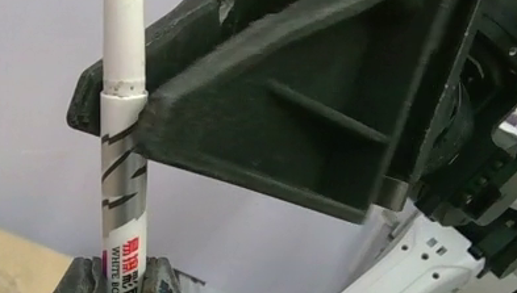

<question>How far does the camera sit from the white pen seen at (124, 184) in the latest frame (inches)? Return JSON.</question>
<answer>{"result_in": 4.5}</answer>
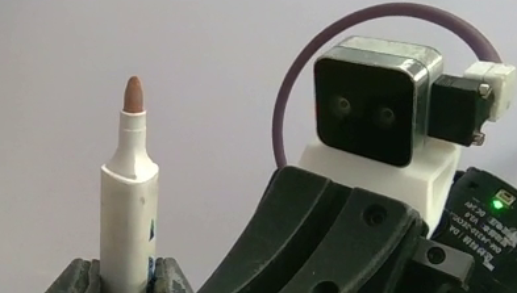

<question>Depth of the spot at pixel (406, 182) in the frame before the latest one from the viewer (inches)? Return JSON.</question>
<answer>{"result_in": 6.9}</answer>
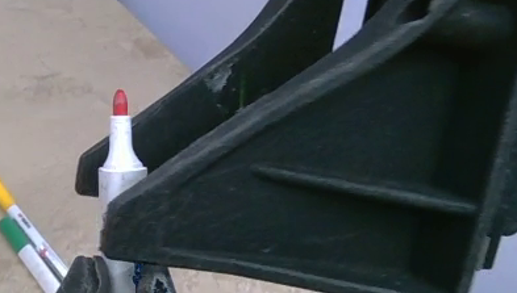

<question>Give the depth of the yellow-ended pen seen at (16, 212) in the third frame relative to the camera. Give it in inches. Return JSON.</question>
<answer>{"result_in": 16.4}</answer>
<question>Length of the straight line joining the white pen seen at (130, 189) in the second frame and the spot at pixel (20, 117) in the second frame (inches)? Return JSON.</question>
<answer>{"result_in": 23.9}</answer>
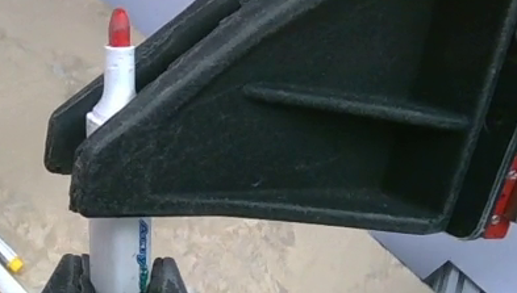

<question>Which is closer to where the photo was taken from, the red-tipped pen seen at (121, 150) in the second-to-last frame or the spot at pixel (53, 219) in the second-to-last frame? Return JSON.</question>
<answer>{"result": "red-tipped pen seen at (121, 150) in the second-to-last frame"}</answer>
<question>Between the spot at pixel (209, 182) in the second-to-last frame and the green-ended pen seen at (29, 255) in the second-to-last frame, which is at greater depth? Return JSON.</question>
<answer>{"result": "green-ended pen seen at (29, 255) in the second-to-last frame"}</answer>
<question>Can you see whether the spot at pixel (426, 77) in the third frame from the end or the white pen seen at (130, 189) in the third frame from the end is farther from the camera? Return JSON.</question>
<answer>{"result": "spot at pixel (426, 77) in the third frame from the end"}</answer>
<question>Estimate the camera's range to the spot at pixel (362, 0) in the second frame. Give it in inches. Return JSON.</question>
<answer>{"result_in": 28.4}</answer>
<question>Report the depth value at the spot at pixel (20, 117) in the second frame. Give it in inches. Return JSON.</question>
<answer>{"result_in": 25.9}</answer>
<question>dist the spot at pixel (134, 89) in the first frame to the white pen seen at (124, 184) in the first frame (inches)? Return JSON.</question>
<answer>{"result_in": 0.8}</answer>
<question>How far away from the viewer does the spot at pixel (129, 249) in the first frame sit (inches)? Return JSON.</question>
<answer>{"result_in": 4.7}</answer>
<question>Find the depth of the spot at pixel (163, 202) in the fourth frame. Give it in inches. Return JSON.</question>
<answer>{"result_in": 4.1}</answer>
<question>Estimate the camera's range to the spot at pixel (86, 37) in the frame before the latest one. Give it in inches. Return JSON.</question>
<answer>{"result_in": 26.0}</answer>
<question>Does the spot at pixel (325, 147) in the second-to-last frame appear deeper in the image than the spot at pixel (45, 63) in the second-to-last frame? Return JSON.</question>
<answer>{"result": false}</answer>
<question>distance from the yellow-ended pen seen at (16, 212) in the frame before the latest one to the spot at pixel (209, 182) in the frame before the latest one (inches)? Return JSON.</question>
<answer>{"result_in": 13.6}</answer>
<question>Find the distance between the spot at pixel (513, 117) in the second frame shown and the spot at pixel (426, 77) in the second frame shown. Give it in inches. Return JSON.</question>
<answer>{"result_in": 24.6}</answer>
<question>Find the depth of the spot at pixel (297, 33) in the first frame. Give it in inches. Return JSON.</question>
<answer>{"result_in": 5.2}</answer>
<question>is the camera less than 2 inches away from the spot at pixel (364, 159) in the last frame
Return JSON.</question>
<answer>{"result": false}</answer>
